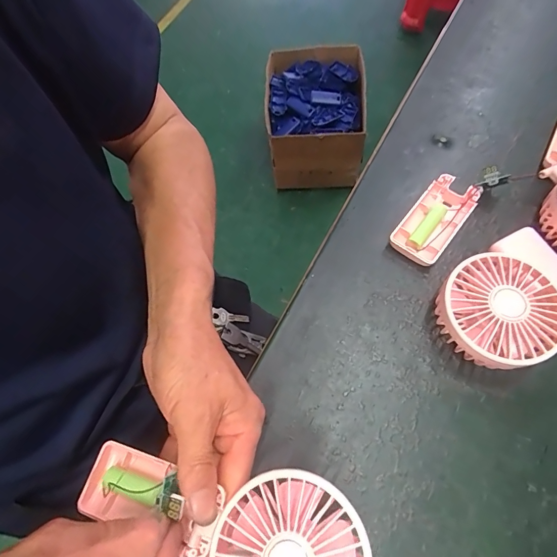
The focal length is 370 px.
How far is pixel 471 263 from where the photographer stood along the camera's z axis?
29.3 cm

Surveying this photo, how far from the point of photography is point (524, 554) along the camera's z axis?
25.2 centimetres

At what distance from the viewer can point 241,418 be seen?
0.793 ft

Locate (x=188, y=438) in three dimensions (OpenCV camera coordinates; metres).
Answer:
(-0.055, 0.098, 0.225)

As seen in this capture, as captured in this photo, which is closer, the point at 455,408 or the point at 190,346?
the point at 190,346

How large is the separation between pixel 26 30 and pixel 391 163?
32.2 centimetres

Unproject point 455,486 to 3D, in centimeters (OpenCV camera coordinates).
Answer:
(13.0, 15.3, 27.0)

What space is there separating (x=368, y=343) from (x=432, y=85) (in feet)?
1.06

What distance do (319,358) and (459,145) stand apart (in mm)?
272

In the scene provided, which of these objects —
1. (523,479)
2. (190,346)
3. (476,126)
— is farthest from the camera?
(476,126)

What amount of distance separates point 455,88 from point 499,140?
0.09m

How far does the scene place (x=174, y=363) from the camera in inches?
9.29

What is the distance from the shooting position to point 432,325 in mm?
317

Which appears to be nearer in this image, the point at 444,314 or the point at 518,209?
the point at 444,314

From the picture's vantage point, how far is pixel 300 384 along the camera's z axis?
0.31 metres

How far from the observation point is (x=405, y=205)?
1.195ft

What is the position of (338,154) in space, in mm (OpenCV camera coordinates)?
(177, -363, 1078)

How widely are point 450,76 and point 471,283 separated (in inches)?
11.16

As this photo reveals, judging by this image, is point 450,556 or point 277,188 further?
point 277,188

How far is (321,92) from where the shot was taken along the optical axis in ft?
3.52

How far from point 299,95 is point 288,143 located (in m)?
0.16

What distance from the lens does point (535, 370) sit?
11.65 inches

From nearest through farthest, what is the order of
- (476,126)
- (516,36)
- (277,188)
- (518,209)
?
(518,209), (476,126), (516,36), (277,188)
